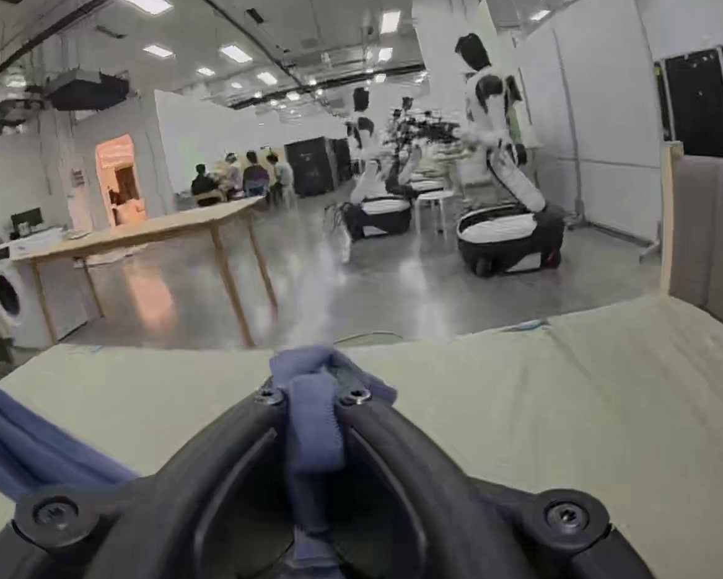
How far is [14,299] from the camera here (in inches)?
69.45

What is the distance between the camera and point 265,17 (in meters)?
6.621

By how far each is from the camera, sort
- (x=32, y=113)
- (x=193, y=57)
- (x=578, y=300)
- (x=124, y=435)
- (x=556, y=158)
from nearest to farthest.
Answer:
(x=124, y=435)
(x=578, y=300)
(x=556, y=158)
(x=32, y=113)
(x=193, y=57)

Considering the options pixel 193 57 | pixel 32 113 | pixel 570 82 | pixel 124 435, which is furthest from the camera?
pixel 193 57

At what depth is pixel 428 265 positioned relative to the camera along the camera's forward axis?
103.92 inches

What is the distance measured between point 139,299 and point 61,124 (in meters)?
5.806

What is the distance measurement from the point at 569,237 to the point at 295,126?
6.910 meters

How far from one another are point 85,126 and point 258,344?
7439mm

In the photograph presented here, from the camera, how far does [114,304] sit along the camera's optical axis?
9.485ft

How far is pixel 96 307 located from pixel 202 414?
9.297ft

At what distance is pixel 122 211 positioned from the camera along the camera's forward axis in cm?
635.8

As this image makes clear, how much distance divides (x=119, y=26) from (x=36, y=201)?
439.9cm

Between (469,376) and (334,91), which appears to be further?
(334,91)

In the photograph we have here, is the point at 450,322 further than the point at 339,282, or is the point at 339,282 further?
the point at 339,282

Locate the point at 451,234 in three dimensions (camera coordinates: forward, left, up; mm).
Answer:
(3231, -860, 494)

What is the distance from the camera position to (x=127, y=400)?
2.284 ft

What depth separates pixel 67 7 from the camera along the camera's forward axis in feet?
10.723

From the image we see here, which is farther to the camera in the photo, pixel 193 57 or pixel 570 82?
pixel 193 57

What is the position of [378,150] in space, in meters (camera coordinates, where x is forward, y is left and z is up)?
(3.287, -0.188, 1.357)

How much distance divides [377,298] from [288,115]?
688.8 cm

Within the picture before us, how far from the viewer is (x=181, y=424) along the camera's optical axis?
0.625 metres

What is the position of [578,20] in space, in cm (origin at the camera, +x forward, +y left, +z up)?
(178.4, -173.9, 187.3)

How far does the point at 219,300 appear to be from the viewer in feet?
8.846
